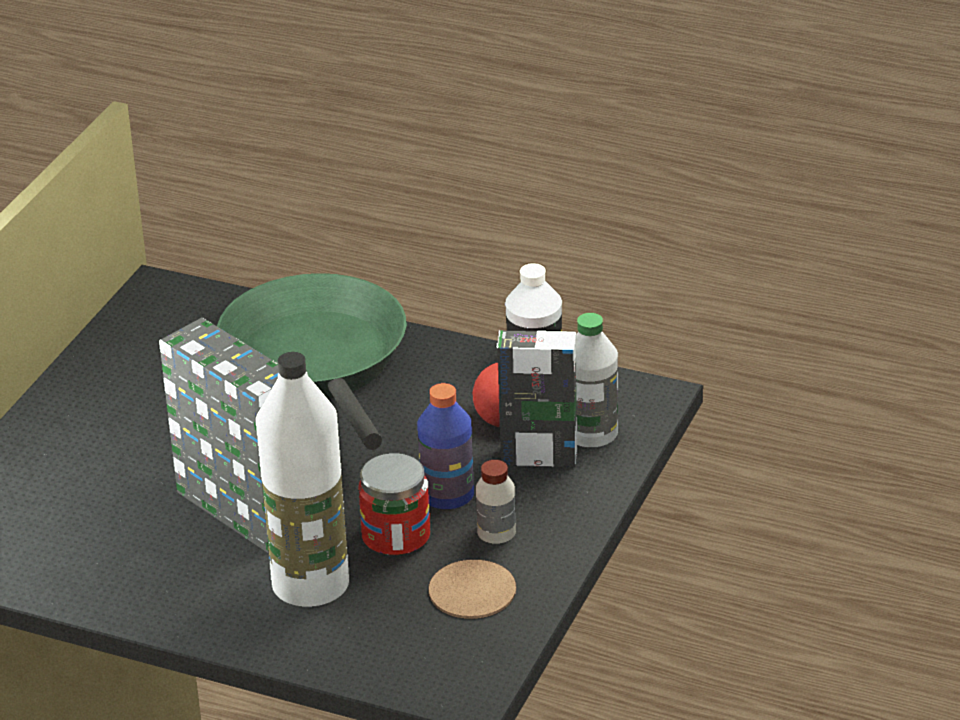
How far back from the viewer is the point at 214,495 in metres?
3.329

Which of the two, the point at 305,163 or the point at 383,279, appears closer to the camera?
the point at 383,279

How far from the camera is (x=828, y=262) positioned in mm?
5435

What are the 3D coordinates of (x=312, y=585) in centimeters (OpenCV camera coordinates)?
(-18.8, 25.3, 319.8)

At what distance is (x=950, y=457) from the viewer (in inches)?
194.03

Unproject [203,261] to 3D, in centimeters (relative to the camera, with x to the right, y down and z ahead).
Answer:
(-53.5, -19.1, 550.8)

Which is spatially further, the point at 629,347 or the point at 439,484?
the point at 629,347

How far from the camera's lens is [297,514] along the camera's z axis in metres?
3.139

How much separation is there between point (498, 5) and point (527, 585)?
3251 mm

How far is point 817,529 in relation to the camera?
188.17 inches

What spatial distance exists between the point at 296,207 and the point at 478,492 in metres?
2.458

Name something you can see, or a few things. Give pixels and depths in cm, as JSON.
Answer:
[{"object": "pan", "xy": [324, 330], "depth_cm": 365.3}]

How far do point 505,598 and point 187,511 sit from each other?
0.415 metres

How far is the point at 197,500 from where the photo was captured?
11.039ft

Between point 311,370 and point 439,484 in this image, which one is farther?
point 311,370

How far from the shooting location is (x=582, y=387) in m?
3.391

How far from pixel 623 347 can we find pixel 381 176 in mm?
773

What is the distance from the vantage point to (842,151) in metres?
5.763
